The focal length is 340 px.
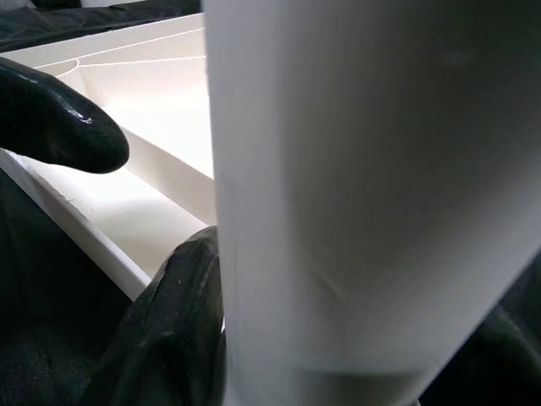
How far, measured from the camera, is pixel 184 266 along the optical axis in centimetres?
6.8

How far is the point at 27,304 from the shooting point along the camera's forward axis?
160 mm

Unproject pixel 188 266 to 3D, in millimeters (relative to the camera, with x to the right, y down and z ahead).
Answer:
(-16, 14, 68)

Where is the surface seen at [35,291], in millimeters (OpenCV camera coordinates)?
(-114, 45, 165)

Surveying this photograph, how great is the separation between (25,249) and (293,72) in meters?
0.193

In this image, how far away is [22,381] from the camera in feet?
0.441

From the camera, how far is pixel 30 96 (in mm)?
97

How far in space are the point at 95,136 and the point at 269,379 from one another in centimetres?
8.3

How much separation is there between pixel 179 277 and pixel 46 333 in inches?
4.95

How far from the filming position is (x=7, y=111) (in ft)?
0.326

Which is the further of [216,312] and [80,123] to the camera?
[80,123]

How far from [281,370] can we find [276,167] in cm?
3.6

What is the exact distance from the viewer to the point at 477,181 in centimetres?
5.3

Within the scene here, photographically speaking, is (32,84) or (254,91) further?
(32,84)

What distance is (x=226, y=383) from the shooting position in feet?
0.220

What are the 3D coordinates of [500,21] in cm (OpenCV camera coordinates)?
(3.0, -2.3, 4.4)

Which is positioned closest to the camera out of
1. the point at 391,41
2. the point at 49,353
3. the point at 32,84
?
the point at 391,41

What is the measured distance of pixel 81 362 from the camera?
0.140 meters

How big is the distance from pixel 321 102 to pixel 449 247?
33 millimetres

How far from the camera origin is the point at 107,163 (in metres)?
0.106

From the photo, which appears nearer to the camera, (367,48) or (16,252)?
(367,48)

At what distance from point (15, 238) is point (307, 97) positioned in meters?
0.203

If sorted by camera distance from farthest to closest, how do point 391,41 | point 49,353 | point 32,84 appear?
point 49,353 → point 32,84 → point 391,41
